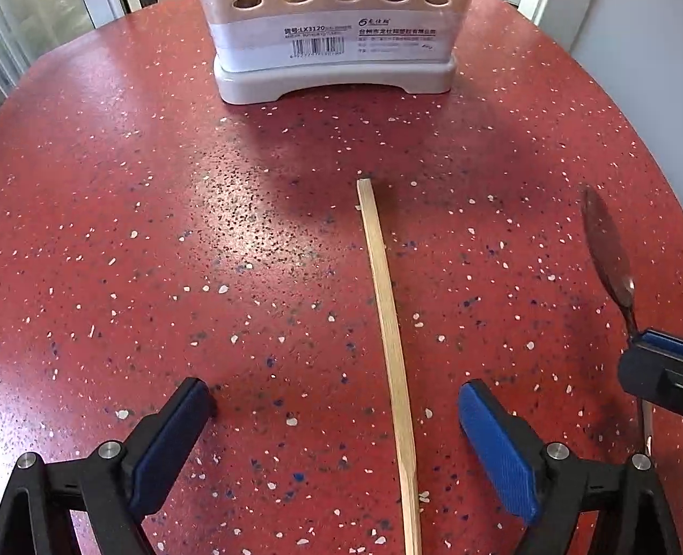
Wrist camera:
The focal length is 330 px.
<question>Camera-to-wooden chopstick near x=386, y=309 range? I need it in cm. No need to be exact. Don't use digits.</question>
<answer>Thirteen centimetres</answer>
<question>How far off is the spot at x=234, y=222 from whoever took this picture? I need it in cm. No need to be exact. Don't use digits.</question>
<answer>Fourteen centimetres</answer>
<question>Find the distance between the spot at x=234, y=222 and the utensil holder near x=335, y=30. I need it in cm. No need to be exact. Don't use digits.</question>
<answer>Eleven centimetres</answer>
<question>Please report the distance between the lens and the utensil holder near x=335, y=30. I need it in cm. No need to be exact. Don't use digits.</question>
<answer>Fourteen centimetres</answer>
